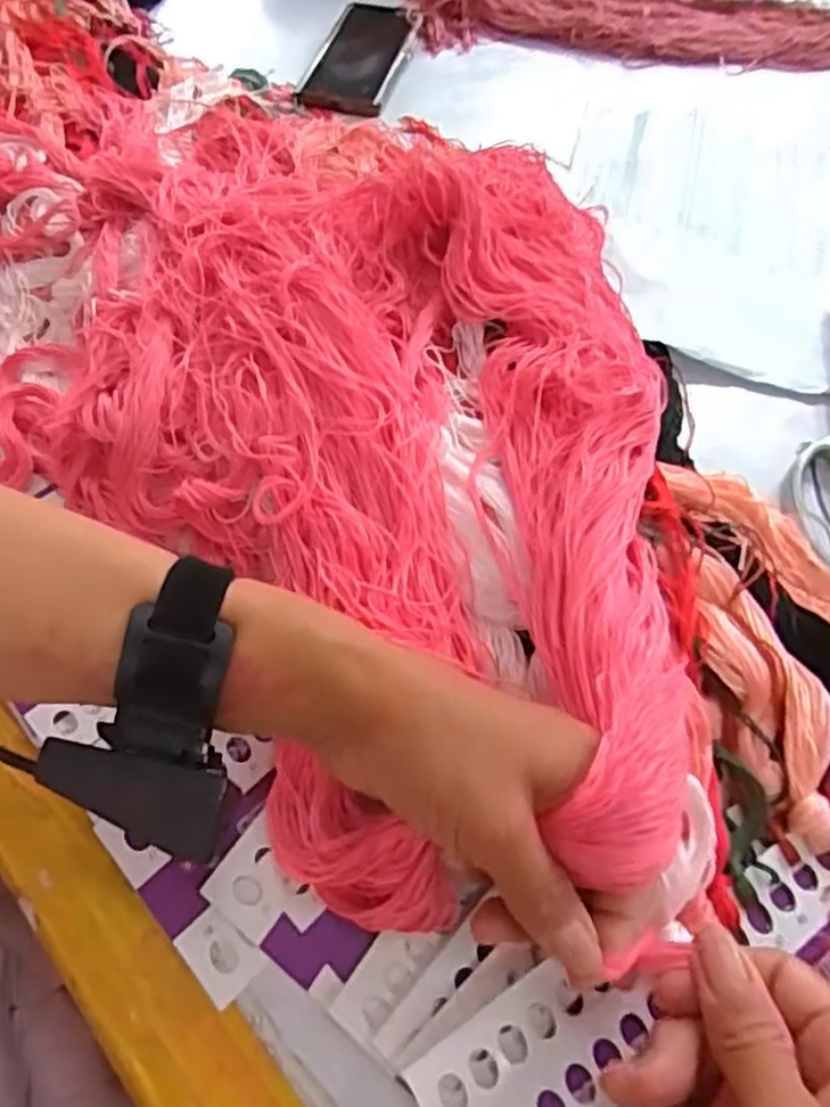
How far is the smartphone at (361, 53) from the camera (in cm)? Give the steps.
Edges: (383, 5), (331, 113)
True size across the view ~ 10.3 cm
Size in pixels = sqrt((383 - 331)**2 + (113 - 5)**2) = 120 px
Focal length ~ 770 px
Depth = focal length * true size / size in pixels = 770 * 10.3 / 120 = 66.1 cm
